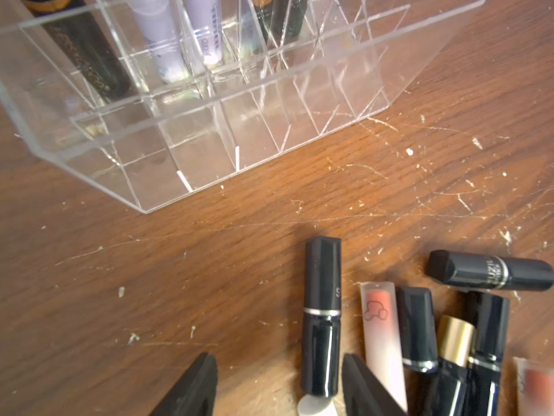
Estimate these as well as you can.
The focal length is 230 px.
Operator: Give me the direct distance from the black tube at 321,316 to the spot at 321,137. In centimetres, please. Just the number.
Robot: 10.7
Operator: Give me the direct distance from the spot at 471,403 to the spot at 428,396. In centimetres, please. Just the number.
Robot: 2.4
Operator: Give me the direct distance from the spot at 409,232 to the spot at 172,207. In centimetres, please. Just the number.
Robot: 15.3
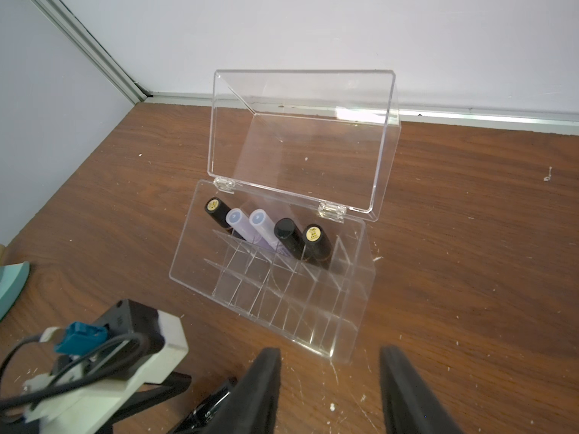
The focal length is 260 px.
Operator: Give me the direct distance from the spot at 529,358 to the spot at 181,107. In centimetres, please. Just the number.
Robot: 69.5
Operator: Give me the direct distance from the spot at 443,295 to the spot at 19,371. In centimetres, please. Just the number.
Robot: 52.8
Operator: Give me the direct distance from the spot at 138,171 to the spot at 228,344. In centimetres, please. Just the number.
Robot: 39.0
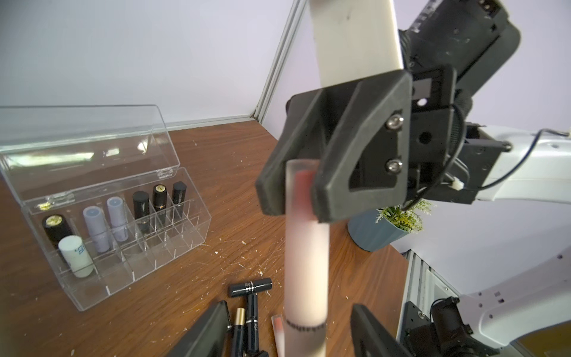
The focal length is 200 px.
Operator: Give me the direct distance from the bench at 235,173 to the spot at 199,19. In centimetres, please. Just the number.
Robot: 32.8
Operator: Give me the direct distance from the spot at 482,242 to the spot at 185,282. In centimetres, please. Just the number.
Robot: 70.8
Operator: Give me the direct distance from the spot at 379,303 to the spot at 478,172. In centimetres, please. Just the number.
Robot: 38.0
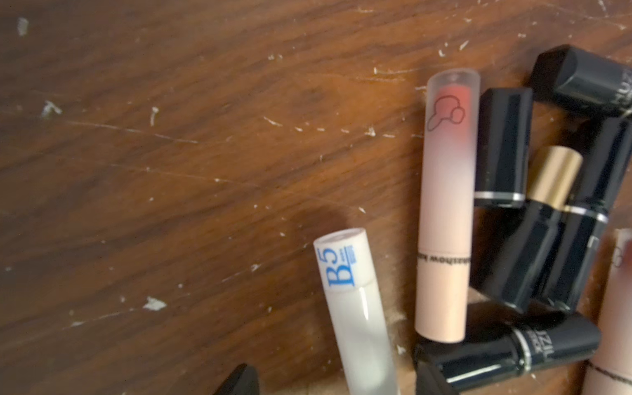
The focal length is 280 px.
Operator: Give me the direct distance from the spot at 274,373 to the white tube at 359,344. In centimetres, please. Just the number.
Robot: 3.7
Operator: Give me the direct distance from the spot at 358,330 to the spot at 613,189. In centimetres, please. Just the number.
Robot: 11.7
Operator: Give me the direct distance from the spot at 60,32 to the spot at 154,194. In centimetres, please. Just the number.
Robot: 5.5
